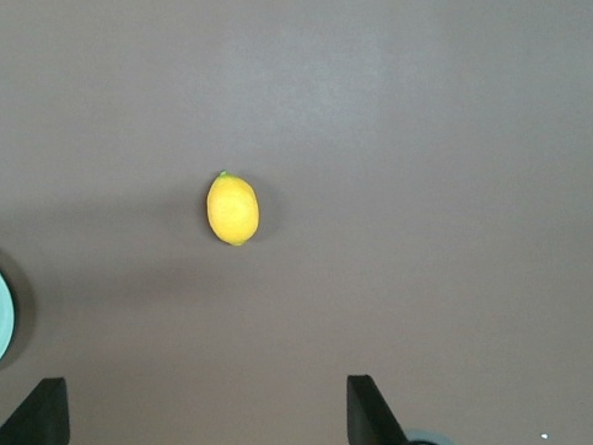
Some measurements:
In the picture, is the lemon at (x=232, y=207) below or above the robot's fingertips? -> Above.
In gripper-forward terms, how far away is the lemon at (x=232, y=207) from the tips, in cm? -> ~39.6 cm.
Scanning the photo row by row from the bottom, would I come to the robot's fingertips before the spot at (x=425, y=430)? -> No.
